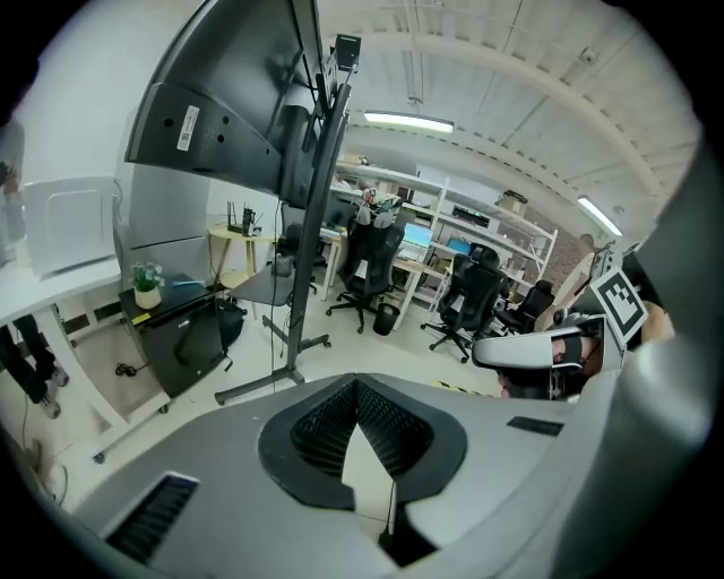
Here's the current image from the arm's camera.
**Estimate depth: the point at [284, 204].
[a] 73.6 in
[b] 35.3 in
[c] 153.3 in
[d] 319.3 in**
a

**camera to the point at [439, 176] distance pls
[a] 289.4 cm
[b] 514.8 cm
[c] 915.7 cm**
a

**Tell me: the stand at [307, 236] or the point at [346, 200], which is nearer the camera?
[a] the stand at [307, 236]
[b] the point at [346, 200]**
a

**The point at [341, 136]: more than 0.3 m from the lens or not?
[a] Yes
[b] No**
a

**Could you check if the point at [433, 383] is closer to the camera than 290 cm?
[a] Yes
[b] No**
a

